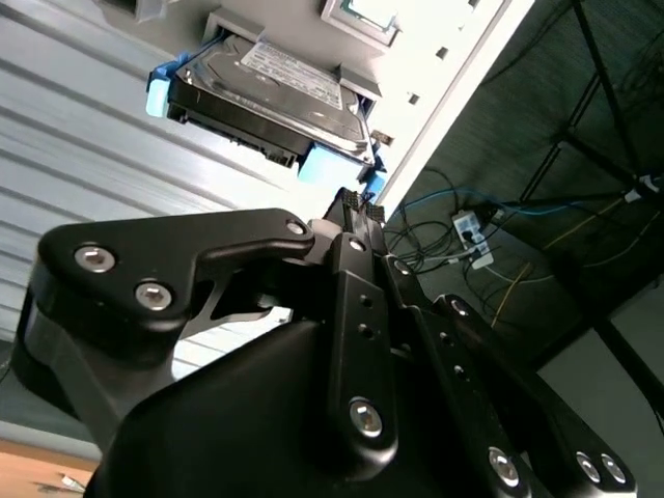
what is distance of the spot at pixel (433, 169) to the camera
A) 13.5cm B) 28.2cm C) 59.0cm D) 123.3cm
D
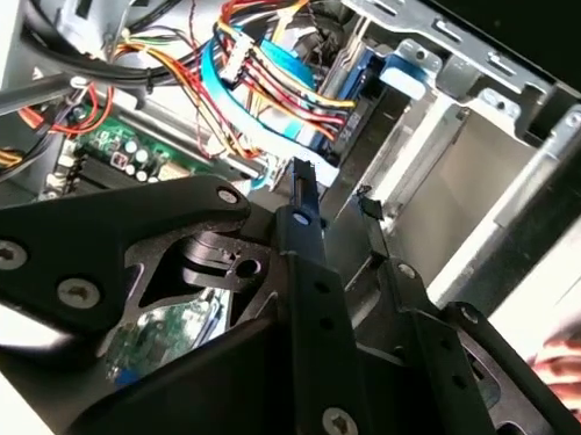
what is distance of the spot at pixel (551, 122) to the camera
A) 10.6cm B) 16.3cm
B
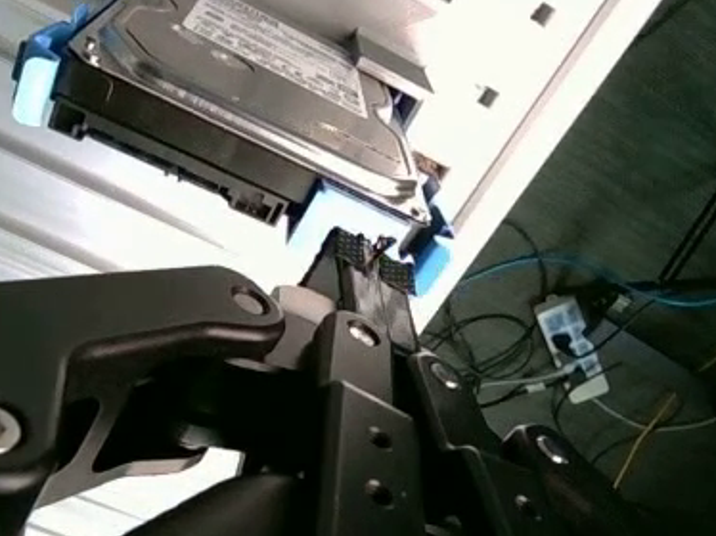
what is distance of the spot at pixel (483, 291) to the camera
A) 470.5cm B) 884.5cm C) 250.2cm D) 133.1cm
D
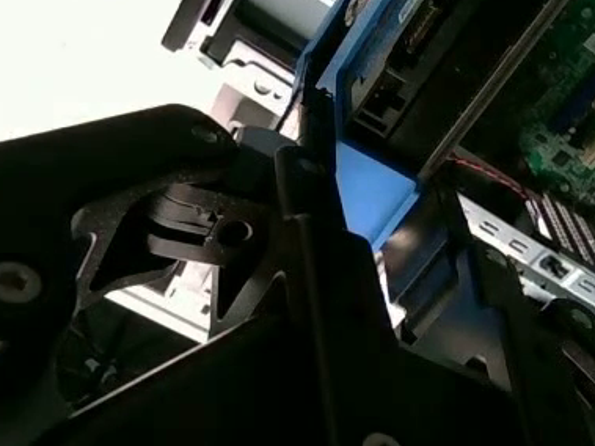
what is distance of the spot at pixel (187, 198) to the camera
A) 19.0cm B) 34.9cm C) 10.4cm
C
